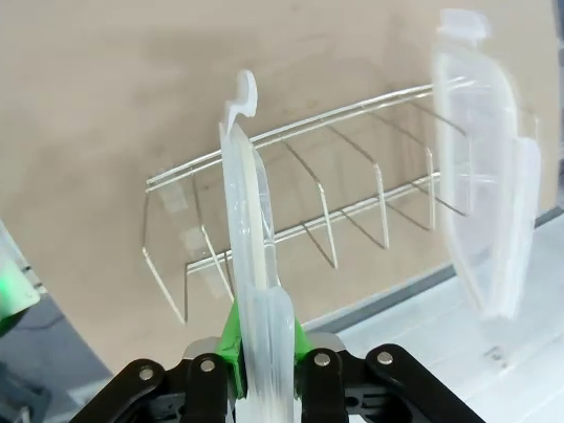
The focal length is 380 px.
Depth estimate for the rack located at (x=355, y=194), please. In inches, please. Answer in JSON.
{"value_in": 13.3}
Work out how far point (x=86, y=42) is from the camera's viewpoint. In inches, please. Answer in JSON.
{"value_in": 9.5}
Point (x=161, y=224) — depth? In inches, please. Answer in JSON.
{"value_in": 12.3}
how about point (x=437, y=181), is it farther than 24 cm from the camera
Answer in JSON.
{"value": true}
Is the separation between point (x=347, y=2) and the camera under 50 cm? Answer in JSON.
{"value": true}
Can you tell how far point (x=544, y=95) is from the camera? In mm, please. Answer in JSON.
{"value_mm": 328}
